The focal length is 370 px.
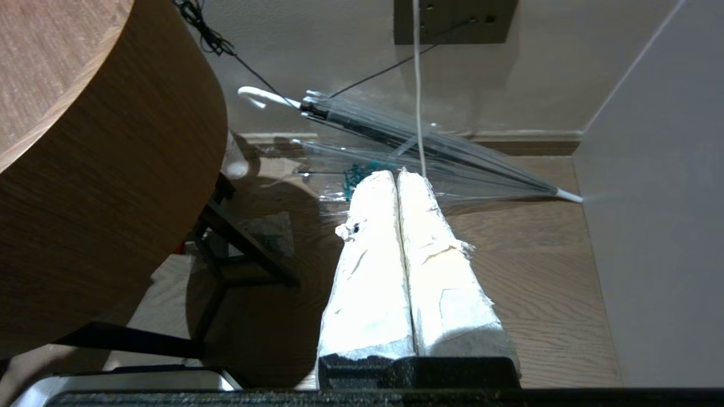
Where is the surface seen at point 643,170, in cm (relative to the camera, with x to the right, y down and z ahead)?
(43.9, -5.4, 56.0)

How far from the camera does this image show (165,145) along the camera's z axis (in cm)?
28.4

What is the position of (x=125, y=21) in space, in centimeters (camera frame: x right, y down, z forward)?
(-15.2, -11.8, 23.2)

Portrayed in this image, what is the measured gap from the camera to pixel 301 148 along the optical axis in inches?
32.97

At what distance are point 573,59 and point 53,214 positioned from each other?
27.25 inches

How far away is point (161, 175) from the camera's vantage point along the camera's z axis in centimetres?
28.7

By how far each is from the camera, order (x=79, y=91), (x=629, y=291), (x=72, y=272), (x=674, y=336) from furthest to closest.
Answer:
(x=629, y=291) → (x=674, y=336) → (x=72, y=272) → (x=79, y=91)

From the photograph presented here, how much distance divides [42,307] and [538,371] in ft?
2.279

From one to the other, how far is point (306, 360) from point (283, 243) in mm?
236

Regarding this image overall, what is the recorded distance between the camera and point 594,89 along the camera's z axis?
2.115ft

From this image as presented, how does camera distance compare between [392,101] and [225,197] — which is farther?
[225,197]

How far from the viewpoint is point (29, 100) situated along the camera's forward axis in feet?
0.699

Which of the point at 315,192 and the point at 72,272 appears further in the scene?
the point at 315,192

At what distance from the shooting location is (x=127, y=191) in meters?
0.262

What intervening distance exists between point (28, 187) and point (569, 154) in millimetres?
884

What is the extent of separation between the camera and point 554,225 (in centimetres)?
74.1

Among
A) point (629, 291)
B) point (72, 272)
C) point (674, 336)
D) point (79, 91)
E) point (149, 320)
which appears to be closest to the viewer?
point (79, 91)

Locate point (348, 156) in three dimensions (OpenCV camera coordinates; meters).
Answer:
(-0.030, -0.103, 0.762)

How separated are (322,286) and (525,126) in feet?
1.747

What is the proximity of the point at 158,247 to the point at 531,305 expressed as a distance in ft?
2.093

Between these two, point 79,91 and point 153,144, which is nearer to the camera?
point 79,91

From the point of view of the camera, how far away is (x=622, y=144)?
0.618 metres

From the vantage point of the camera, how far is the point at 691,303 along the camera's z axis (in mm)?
465
